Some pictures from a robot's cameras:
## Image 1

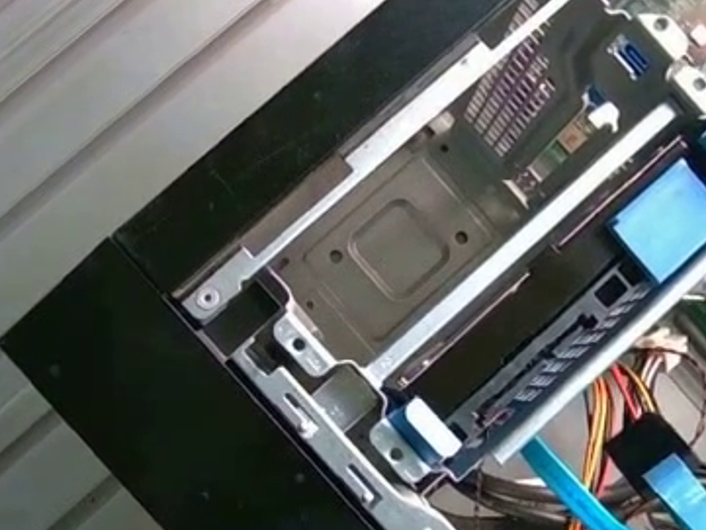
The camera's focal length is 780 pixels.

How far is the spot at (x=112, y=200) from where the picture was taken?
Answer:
35.9 cm.
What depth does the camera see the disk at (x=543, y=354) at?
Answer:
19.8 cm.
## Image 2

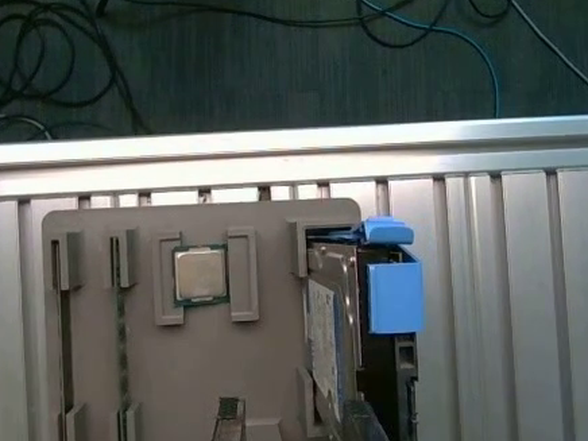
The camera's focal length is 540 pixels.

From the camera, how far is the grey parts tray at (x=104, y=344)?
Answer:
33.8 cm.
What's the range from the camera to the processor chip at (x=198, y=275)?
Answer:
33.7 cm.
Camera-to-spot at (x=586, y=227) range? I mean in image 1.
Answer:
20.2 cm.
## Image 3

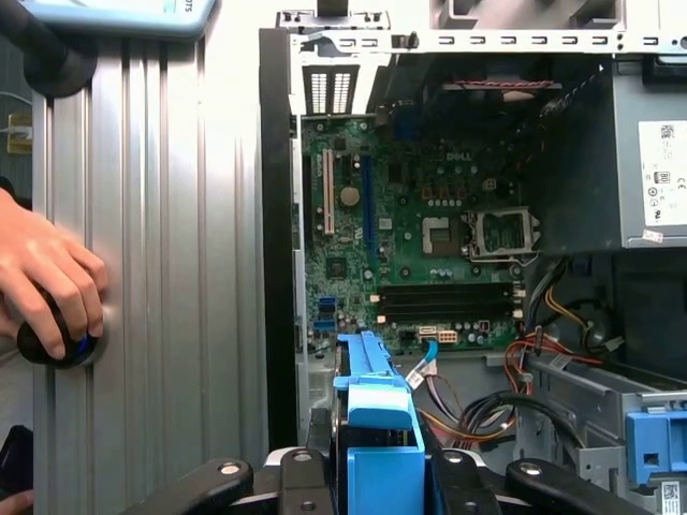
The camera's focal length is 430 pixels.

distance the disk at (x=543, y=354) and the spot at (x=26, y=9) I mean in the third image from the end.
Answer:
29.7 cm.
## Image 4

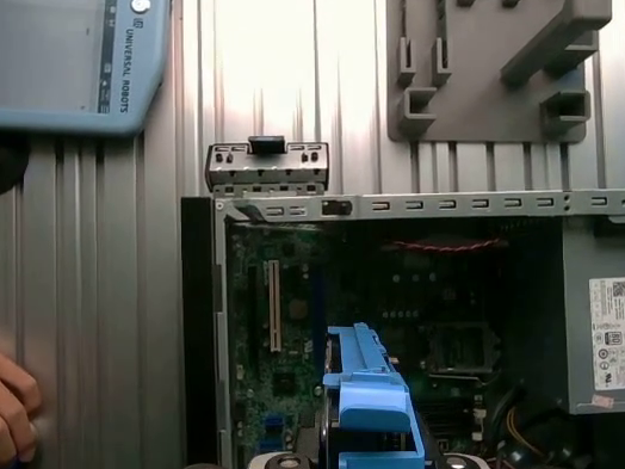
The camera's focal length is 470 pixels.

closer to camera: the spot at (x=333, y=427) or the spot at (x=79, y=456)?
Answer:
The spot at (x=333, y=427).
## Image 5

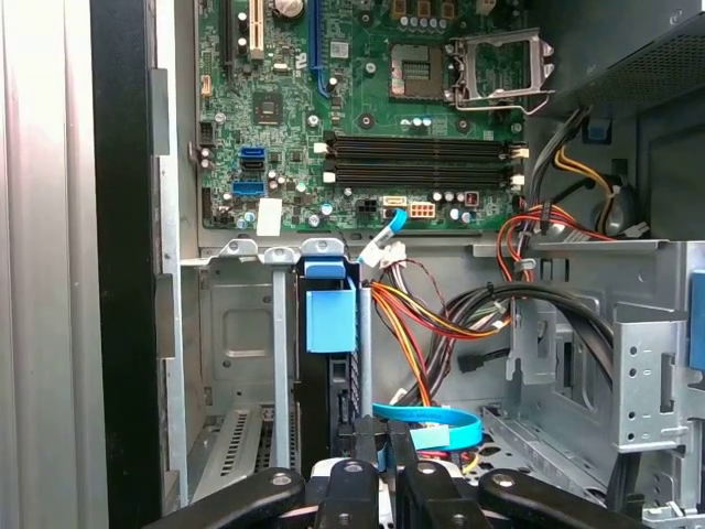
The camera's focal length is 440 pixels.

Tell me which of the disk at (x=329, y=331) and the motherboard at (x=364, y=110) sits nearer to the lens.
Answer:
The disk.
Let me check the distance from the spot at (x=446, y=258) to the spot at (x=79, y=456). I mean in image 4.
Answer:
41.2 cm.
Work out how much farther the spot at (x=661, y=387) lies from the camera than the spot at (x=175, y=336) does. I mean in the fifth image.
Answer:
3.9 cm.
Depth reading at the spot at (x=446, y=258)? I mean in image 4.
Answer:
45.8 cm.
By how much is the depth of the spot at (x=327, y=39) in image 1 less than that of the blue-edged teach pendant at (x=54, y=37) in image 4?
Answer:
9.1 cm.
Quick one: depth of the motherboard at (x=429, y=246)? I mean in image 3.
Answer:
44.1 cm.
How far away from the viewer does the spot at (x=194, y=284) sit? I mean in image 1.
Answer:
18.2 cm.
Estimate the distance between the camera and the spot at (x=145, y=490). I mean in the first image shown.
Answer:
17.1 cm.
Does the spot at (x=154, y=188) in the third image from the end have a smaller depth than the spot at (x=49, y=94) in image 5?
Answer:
No.
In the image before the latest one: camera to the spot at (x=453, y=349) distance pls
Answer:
44.7 cm.
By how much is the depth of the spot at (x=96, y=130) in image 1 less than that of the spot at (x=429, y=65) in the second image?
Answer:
88.4 cm.
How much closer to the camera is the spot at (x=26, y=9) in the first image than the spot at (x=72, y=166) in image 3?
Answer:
7.8 cm.
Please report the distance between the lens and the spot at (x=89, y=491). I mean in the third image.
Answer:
43.7 cm.
